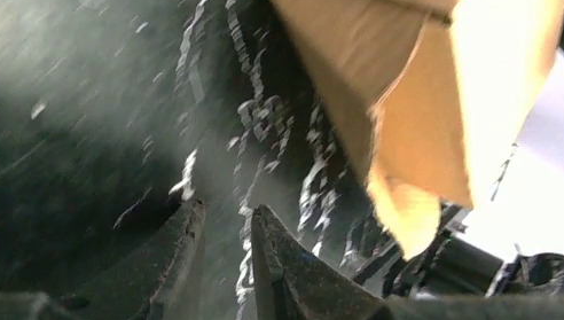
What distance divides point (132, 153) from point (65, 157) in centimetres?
1.9

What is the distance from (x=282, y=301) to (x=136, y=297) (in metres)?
0.023

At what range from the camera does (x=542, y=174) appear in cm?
70.5

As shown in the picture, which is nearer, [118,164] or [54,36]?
[54,36]

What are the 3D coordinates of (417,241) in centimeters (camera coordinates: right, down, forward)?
(6.1, 3.7, 23.2)

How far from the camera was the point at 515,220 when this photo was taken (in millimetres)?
745

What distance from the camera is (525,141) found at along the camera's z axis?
0.705 meters

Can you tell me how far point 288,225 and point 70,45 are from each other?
0.445 ft

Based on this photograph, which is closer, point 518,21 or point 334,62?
point 334,62

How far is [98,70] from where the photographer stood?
10.1 cm

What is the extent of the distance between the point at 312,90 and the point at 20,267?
0.374 ft

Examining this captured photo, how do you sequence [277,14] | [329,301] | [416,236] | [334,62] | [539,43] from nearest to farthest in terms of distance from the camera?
[329,301] < [334,62] < [277,14] < [539,43] < [416,236]

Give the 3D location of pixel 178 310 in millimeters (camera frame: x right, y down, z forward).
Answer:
(-20, 28, 93)

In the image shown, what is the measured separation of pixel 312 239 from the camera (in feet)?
0.795

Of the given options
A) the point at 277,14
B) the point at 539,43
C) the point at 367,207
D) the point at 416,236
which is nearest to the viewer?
the point at 277,14

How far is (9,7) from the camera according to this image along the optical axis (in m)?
0.081

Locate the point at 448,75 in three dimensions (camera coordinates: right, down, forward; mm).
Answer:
(43, -22, 132)

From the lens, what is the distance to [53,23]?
0.089 m

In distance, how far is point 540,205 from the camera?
2.359 feet

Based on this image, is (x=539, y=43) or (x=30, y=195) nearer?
(x=30, y=195)

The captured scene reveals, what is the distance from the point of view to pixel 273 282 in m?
0.089

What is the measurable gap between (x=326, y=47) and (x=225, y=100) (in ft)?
0.115

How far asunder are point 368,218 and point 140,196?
0.643 ft
